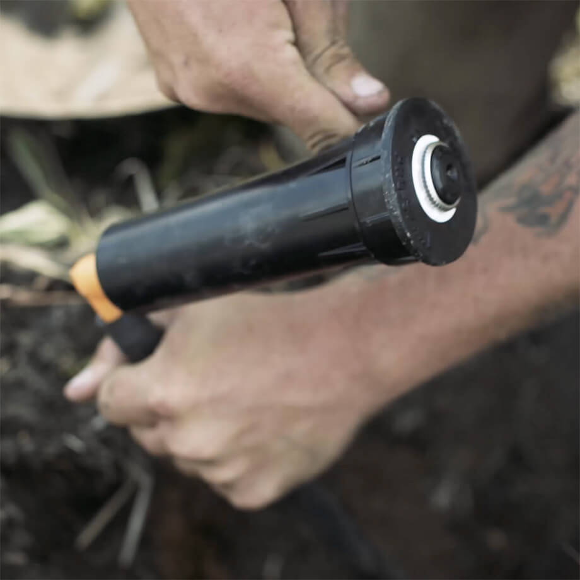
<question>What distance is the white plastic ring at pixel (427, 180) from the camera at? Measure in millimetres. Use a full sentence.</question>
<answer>In this image, the depth of the white plastic ring at pixel (427, 180) is roughly 305 millimetres.</answer>
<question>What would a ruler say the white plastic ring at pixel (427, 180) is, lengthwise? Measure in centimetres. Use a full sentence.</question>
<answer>Judging from the image, the white plastic ring at pixel (427, 180) is about 2.8 centimetres long.</answer>
